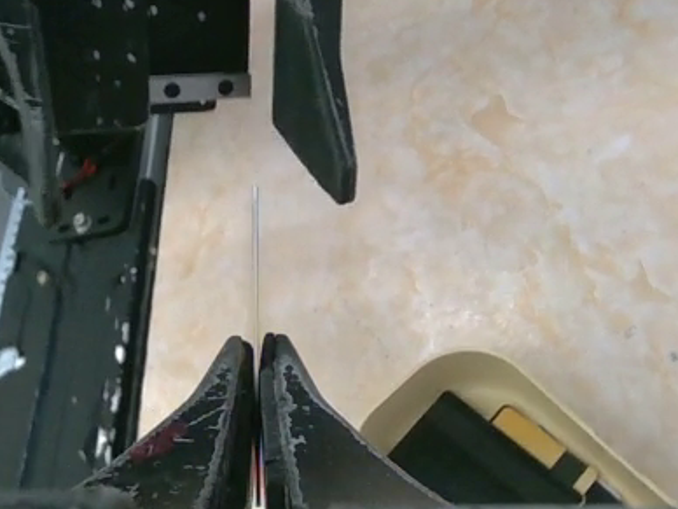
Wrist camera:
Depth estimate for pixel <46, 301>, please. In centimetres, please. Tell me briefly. From the viewpoint of this photo, pixel <46, 301> is 54cm away.
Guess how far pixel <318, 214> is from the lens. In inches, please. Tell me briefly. The camera is separated from pixel <318, 214> by 20in.
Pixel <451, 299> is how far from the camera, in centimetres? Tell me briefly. In camera coordinates, pixel <451, 299> has a depth of 44cm.
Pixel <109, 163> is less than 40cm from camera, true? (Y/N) N
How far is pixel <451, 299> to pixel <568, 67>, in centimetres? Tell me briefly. Between pixel <451, 299> and pixel <568, 67>, the distance is 18cm.
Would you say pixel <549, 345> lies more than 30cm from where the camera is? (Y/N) Y
